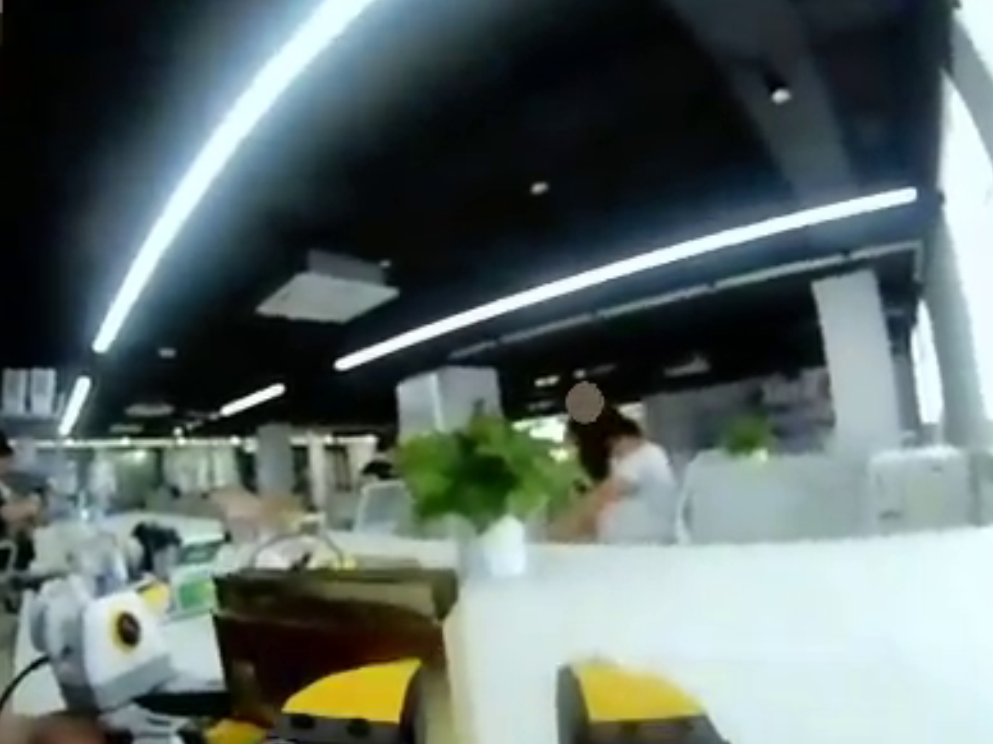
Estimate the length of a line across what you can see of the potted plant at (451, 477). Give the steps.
Physical size ≈ 28.0 cm
Edge pixels: (397, 449), (527, 516)
Apparent size = √((527 - 397)² + (516 - 449)²) = 146 px
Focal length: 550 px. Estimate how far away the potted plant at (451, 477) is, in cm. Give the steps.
Depth = focal length · physical size / apparent size = 550 · 28.0 / 146 = 105.5 cm
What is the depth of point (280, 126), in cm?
246.1
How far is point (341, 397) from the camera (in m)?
5.839
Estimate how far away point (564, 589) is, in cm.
90.8
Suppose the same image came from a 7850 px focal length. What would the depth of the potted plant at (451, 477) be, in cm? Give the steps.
Depth = focal length · physical size / apparent size = 7850 · 28.0 / 146 = 1505.5 cm
